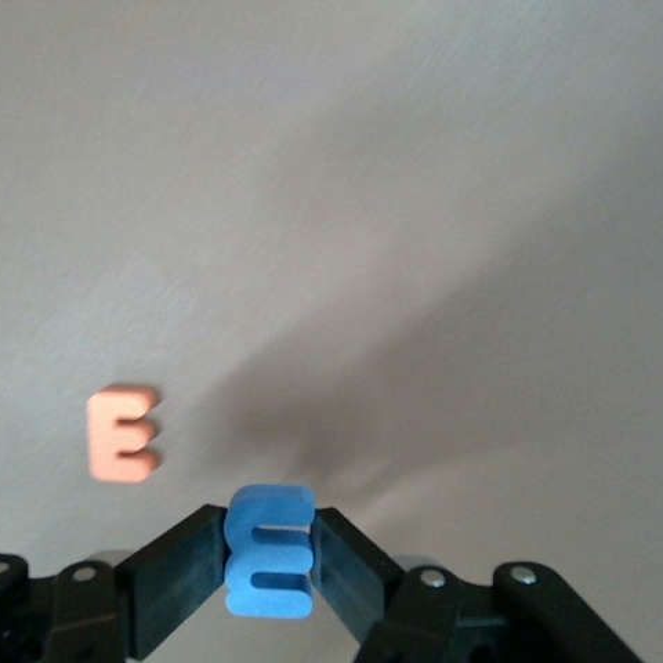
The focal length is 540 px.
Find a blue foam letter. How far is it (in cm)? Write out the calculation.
Location: (270, 560)
Edges: (266, 616), (270, 485)
Apparent size = √((270 − 266)² + (616 − 485)²) = 131 px
Actual size ≈ 3.5 cm
Distance = focal length × actual size / apparent size = 540 × 3.5 / 131 = 14.4 cm
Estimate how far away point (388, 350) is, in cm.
17.7
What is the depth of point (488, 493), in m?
0.185
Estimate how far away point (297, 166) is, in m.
0.168
